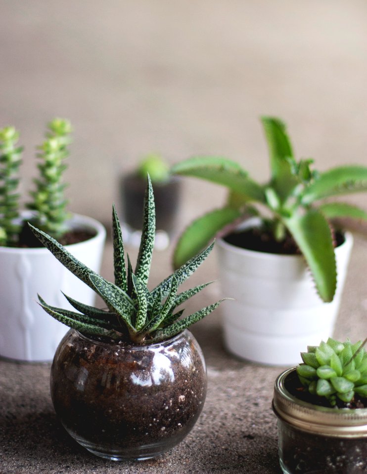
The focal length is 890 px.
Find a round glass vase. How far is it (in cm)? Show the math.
Location: (127, 393)
Opposite edges: (52, 393), (205, 394)
Apparent span = √((205 − 52)² + (394 − 393)²) = 153 px
Actual span ≈ 8.3 cm
Depth = focal length × actual span ÷ apparent span = 890 × 8.3 ÷ 153 = 48.3 cm
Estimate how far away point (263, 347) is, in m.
0.63
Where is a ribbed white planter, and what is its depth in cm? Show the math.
Location: (275, 303)
Opposite edges: (222, 293), (338, 308)
Apparent span = √((338 − 222)² + (308 − 293)²) = 117 px
Actual span ≈ 8.1 cm
Depth = focal length × actual span ÷ apparent span = 890 × 8.1 ÷ 117 = 61.6 cm
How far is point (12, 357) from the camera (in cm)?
62.3
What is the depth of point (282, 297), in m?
0.61
